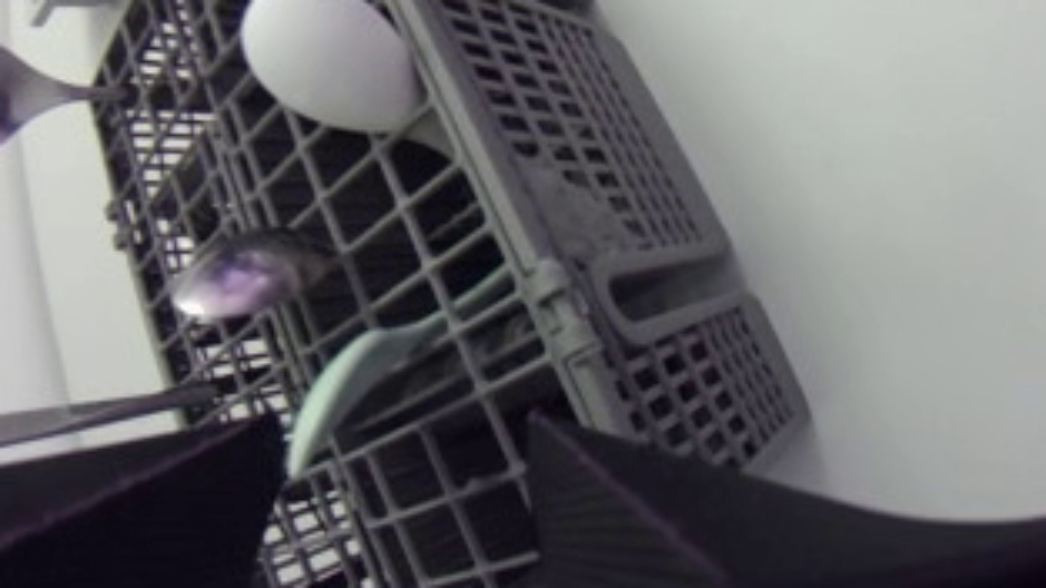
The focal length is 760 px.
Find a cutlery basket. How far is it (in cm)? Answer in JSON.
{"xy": [586, 345], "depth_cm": 13.3}
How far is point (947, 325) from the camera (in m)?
0.186
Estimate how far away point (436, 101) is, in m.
0.151
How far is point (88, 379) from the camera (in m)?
0.560
